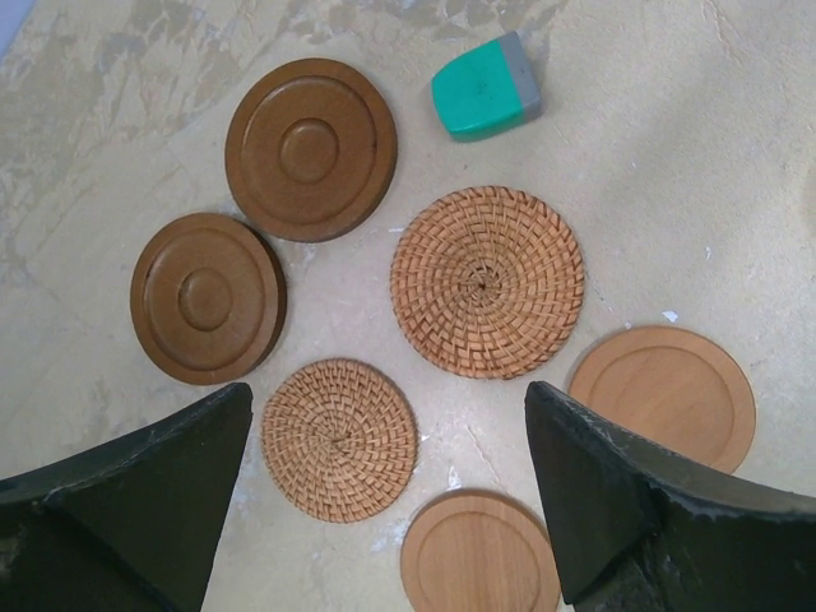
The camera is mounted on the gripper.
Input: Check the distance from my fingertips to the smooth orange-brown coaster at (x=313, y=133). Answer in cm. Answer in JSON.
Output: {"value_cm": 20.7}
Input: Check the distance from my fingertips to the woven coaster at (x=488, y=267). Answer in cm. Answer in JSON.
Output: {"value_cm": 14.6}
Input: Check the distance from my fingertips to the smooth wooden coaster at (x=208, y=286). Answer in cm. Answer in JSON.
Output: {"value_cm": 21.2}
